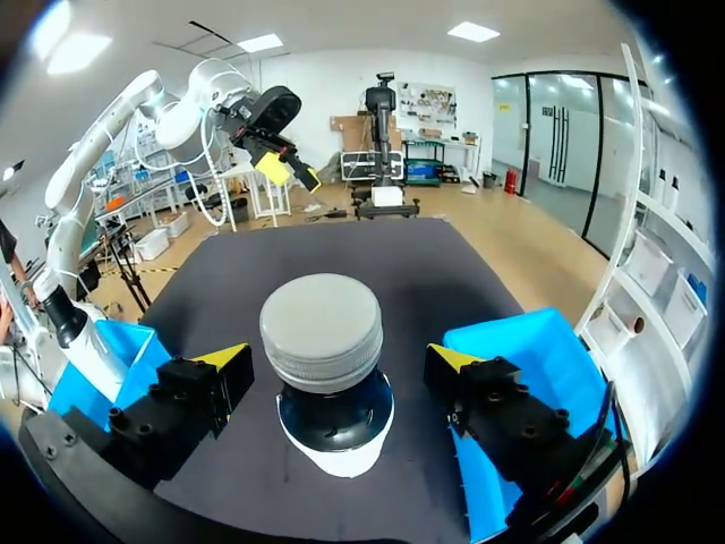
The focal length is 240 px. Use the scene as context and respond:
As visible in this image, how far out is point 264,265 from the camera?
1.504 feet

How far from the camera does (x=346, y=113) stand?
343.7 centimetres

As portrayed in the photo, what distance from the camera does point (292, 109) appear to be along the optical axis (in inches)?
11.74

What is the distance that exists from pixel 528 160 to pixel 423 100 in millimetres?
2073

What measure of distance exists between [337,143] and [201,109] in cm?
384.8

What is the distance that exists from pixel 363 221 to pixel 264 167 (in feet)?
1.270

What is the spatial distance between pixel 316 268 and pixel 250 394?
26.4 cm

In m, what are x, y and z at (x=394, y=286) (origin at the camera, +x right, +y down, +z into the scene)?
(0.075, 0.034, 0.393)

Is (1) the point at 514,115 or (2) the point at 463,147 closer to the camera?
(1) the point at 514,115

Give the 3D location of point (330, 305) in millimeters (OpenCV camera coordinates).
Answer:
(-6, 13, 78)

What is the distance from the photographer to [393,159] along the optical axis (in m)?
3.218

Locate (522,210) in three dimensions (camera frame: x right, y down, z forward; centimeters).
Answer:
(247.7, -79.5, 271.6)

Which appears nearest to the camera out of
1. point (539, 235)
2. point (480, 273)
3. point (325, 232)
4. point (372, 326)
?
point (372, 326)

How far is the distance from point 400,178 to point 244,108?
3491 mm

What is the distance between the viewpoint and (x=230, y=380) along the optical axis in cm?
7.9

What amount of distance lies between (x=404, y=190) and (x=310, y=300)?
3586mm

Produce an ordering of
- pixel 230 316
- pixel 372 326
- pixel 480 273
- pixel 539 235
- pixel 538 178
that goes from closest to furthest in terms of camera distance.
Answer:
1. pixel 372 326
2. pixel 230 316
3. pixel 480 273
4. pixel 539 235
5. pixel 538 178

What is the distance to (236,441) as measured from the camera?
18.1 centimetres

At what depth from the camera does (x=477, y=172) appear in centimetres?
384.1

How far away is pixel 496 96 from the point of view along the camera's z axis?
3062 mm

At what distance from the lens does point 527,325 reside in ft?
0.720

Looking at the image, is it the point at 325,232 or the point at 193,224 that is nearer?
the point at 325,232
